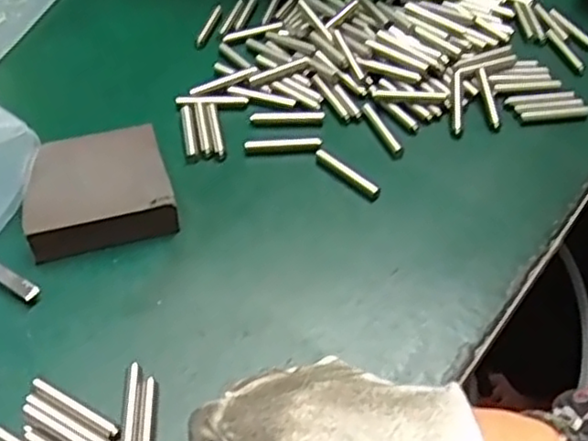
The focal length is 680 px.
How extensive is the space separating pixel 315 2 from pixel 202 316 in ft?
0.964

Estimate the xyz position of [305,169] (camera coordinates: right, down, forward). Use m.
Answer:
(0.007, -0.032, 0.431)

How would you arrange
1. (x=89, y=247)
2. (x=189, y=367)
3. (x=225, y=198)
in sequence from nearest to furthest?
(x=189, y=367)
(x=89, y=247)
(x=225, y=198)

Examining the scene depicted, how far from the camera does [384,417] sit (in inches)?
9.89

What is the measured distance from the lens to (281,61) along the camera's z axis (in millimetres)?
494

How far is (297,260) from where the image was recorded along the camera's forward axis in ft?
1.252

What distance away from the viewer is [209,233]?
0.389m

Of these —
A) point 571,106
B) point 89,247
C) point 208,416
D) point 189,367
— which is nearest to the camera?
point 208,416

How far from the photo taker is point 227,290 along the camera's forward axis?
1.194ft

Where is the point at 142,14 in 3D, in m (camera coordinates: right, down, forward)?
(-0.121, -0.165, 0.540)

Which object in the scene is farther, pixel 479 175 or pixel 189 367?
pixel 479 175

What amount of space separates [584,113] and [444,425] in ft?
1.003

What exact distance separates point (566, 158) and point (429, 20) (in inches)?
5.71

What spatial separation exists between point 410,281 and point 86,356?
175 millimetres

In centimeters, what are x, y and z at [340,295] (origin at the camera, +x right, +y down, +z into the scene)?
(2.5, 4.0, 36.5)

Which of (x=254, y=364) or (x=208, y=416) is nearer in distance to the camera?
(x=208, y=416)

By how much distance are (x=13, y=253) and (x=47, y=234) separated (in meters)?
0.026

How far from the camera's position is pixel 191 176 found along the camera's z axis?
41.8 cm

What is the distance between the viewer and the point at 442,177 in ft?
1.411

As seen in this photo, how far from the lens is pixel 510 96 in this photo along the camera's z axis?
475 millimetres

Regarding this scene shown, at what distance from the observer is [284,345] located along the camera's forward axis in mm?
342

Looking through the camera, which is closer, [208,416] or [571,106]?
[208,416]

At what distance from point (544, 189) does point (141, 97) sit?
27.0 cm
